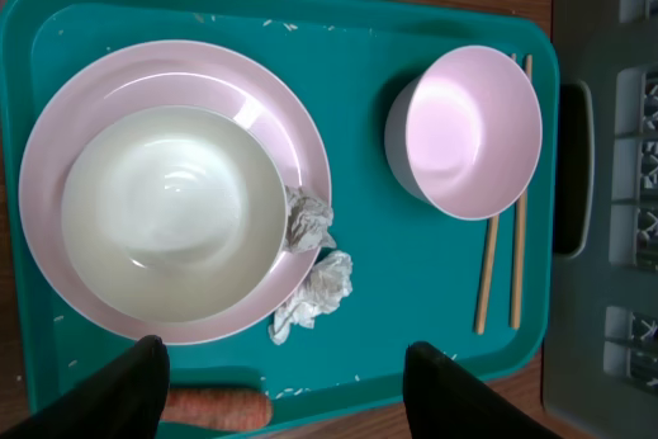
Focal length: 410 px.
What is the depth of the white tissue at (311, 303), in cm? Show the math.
Physical size ≈ 8.2 cm
Opposite edges: (277, 344), (351, 257)
Apparent size = sqrt((351 - 277)^2 + (344 - 257)^2) = 114 px
Depth = focal length * physical size / apparent size = 410 * 8.2 / 114 = 29.5 cm
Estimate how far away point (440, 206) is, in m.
0.303
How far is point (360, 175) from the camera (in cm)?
31.0
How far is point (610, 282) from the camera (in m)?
0.338
